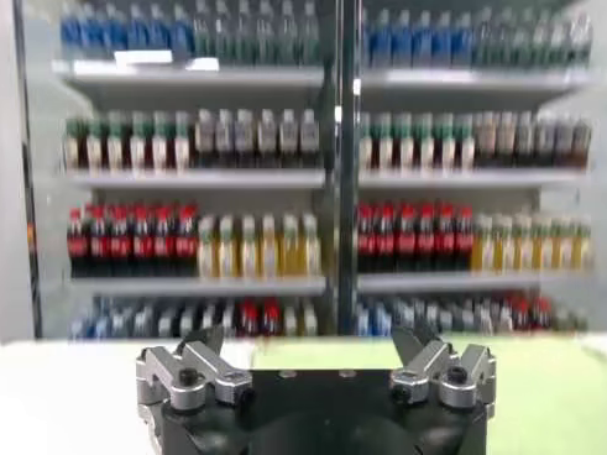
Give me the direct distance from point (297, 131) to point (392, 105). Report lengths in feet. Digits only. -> 1.1
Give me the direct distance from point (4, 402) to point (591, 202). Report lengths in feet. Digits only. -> 5.7
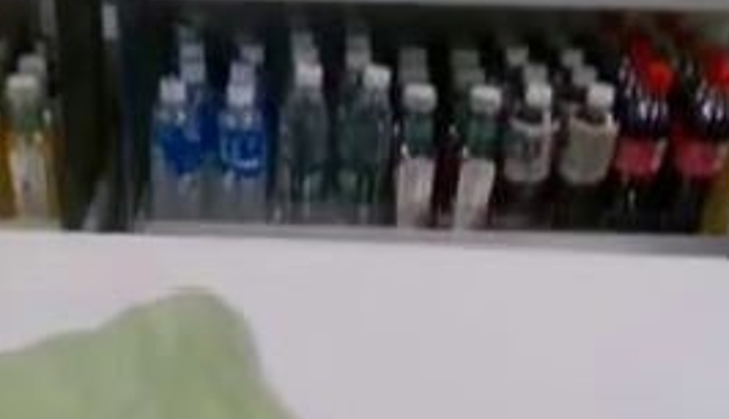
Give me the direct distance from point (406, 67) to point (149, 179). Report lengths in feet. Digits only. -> 1.2
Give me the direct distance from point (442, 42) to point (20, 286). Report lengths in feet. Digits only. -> 3.3
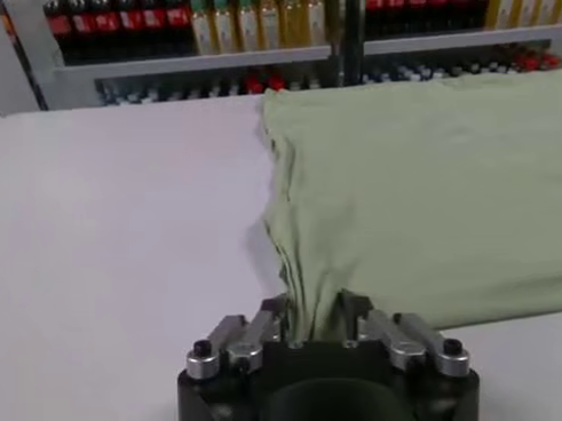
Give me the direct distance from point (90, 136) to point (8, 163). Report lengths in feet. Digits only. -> 0.3
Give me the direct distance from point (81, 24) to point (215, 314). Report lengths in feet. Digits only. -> 4.1
